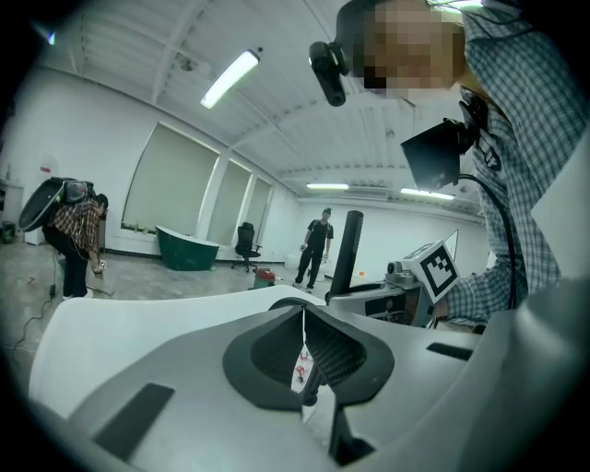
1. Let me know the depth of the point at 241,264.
4.0m.
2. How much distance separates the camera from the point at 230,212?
3.7m.
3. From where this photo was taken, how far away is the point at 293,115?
1.9m.
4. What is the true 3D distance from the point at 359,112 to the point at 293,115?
1.1m.
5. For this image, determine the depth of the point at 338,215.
4.8m.
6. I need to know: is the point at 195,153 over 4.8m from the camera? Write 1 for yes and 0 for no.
0
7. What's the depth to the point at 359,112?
1.7m.
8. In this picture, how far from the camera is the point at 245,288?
2.4m.
